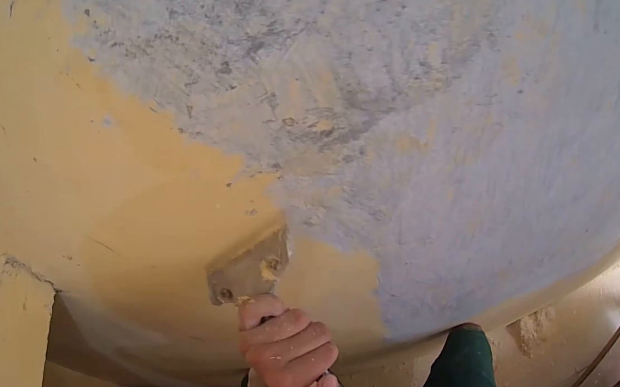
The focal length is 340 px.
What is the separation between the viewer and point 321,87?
6.22 inches

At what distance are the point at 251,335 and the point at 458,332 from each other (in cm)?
64.1

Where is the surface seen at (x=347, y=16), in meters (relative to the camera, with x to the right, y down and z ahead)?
(0.018, -0.074, 0.130)

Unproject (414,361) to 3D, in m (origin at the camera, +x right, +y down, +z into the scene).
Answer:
(0.391, 0.605, 1.089)

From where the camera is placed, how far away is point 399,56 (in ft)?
0.491

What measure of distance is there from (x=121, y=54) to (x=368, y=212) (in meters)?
0.191

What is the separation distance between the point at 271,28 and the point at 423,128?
10.7 centimetres

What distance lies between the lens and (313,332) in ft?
0.800

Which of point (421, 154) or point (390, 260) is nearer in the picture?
point (421, 154)

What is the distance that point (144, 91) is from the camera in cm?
14.0

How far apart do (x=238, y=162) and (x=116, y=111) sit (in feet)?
0.238

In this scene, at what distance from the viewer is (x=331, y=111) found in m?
0.170

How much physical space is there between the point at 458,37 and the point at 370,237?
173 mm

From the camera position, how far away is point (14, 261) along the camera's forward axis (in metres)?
0.251

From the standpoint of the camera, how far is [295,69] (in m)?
0.148

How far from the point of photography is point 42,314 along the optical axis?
27.4 centimetres

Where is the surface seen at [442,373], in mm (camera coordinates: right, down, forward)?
(308, 404, 652)

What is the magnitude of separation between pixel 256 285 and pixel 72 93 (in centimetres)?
18.1

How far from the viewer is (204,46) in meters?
0.130
